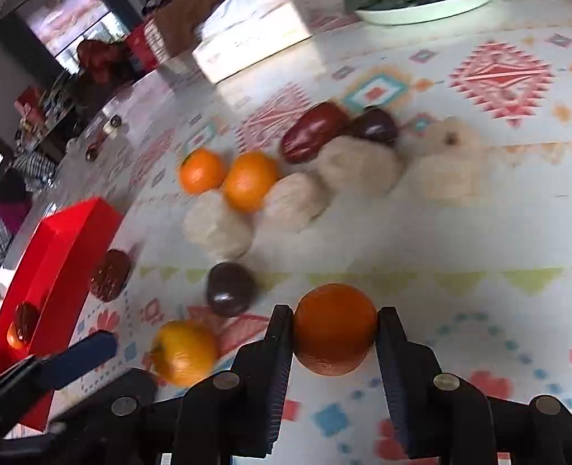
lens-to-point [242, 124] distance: 30 cm
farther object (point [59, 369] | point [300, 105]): point [300, 105]
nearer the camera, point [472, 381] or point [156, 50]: point [472, 381]
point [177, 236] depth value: 25 cm
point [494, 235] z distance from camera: 13 cm
